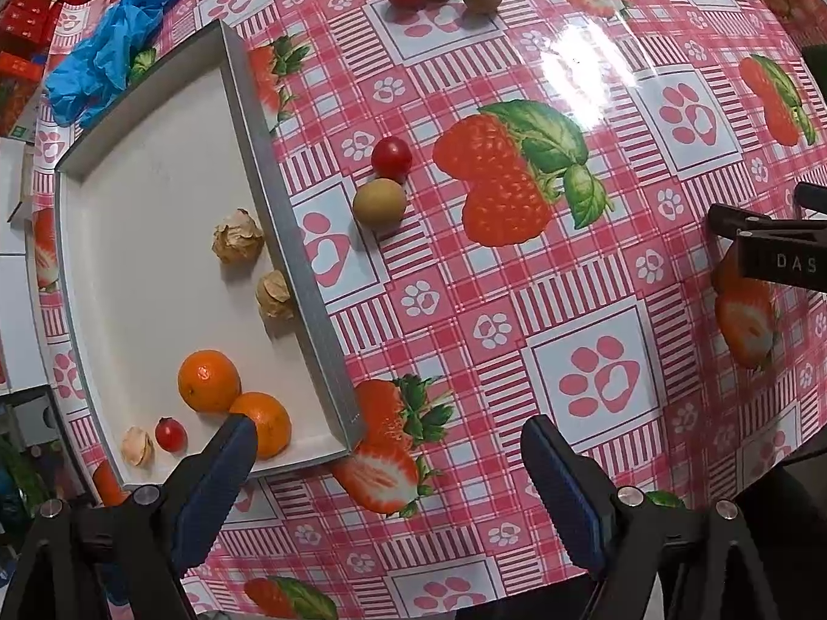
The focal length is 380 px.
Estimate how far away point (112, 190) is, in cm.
24.0
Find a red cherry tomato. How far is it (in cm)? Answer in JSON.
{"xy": [392, 154], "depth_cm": 17.9}
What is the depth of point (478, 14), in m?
0.177
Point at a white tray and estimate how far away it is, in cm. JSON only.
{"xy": [180, 154], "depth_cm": 22.1}
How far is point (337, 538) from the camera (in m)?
0.217
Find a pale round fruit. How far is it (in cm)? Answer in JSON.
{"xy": [379, 203], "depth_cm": 17.8}
